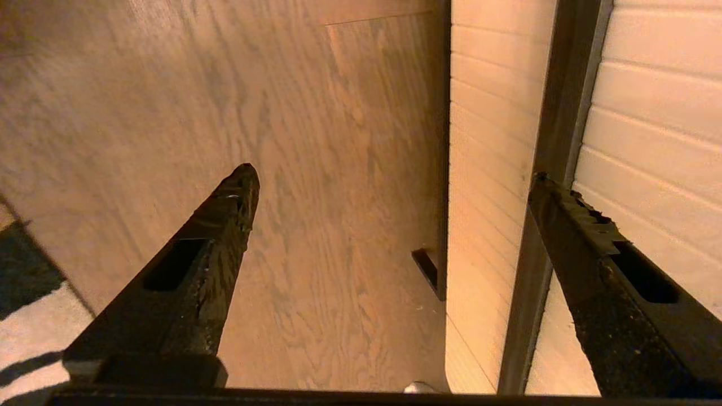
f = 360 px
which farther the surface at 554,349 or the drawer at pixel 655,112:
surface at 554,349
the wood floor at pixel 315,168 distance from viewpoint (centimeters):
44.6
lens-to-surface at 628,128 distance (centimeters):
16.4
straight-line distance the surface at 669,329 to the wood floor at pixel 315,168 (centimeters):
40.1
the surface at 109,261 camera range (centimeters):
42.5
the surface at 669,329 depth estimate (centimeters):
6.8
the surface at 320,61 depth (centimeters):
38.6
